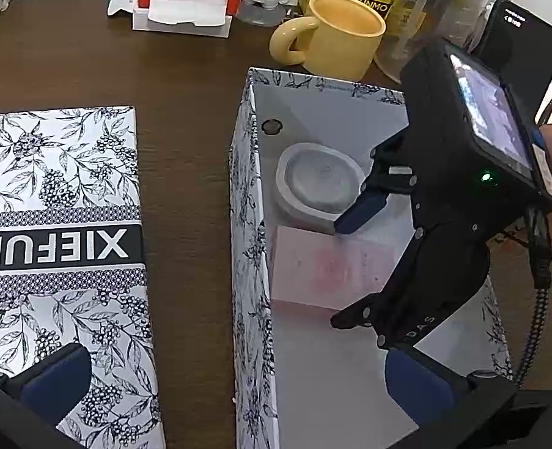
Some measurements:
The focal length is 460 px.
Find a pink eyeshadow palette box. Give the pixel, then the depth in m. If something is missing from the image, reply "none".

(x=317, y=268), 0.347 metres

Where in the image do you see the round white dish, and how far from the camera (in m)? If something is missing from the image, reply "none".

(x=317, y=183), 0.381 metres

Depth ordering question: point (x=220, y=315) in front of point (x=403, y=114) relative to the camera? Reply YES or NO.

YES

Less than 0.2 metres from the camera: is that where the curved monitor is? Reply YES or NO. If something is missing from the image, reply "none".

none

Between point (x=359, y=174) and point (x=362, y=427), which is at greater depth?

point (x=359, y=174)

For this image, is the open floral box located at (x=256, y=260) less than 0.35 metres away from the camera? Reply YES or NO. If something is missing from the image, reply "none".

YES

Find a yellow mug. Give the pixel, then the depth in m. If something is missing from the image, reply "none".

(x=340, y=33), 0.453 metres

